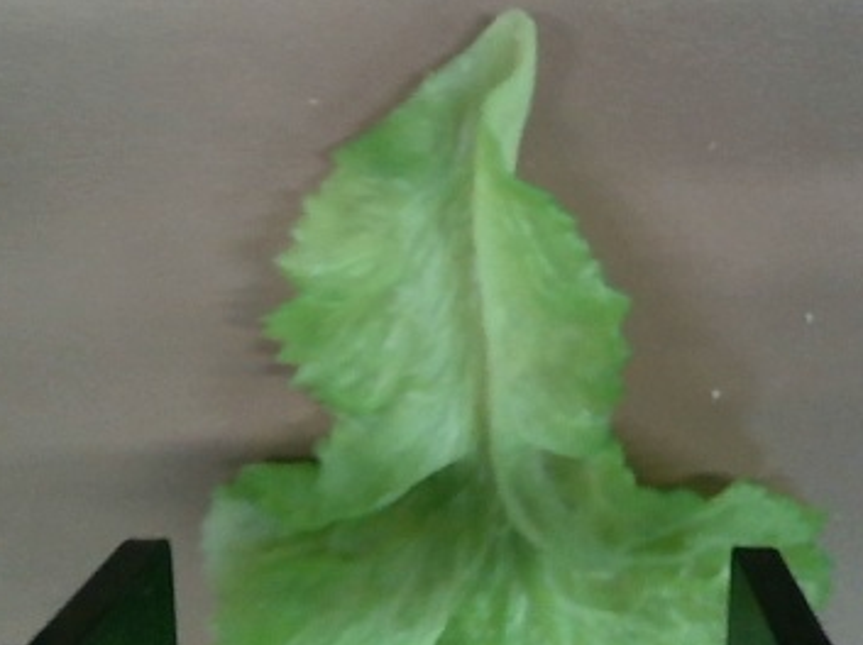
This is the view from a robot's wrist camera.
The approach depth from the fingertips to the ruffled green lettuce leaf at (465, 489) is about 0.016 m.
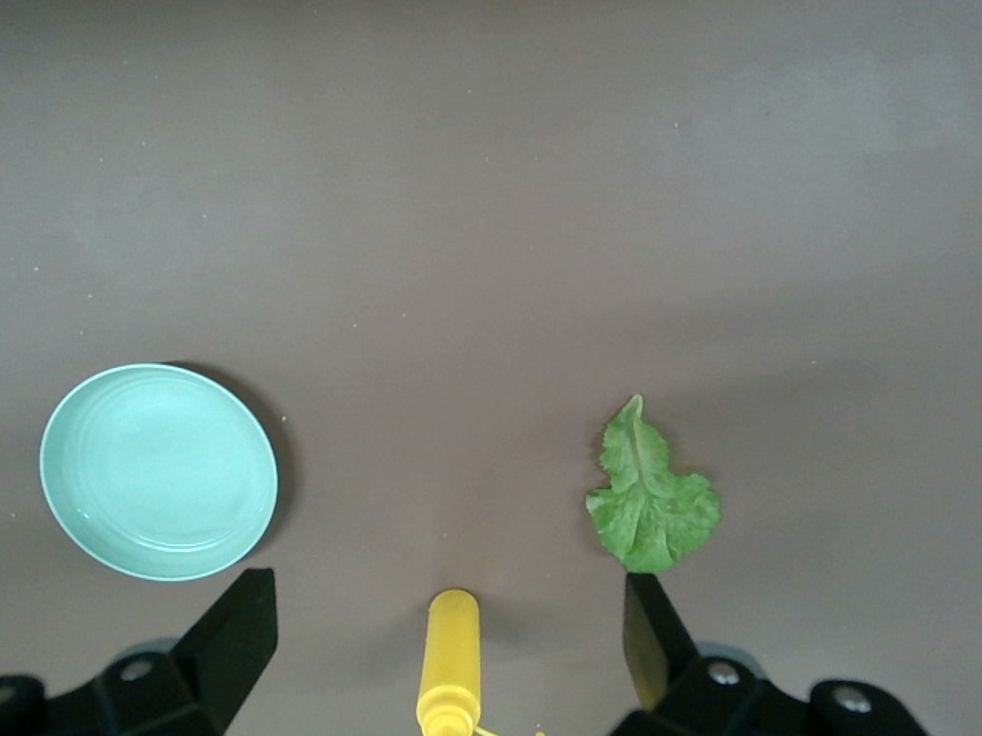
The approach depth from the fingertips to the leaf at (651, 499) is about 0.372 m.
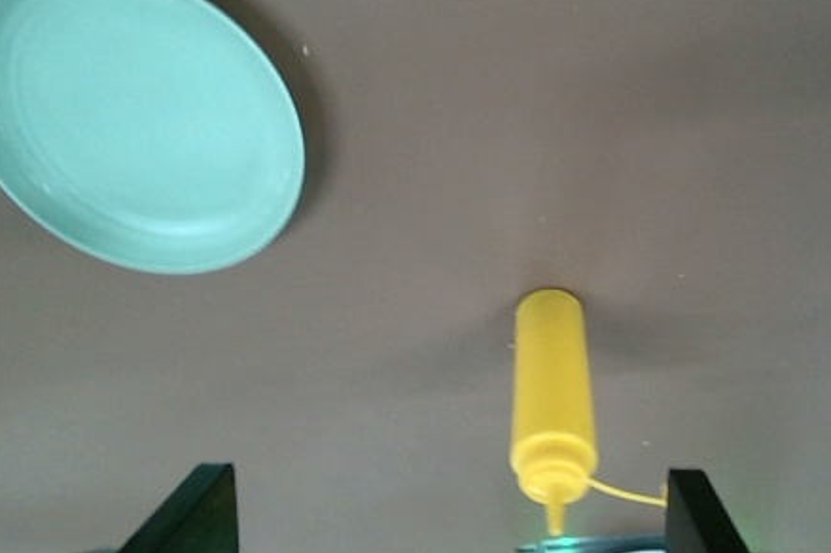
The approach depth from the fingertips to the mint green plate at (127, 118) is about 0.297 m.
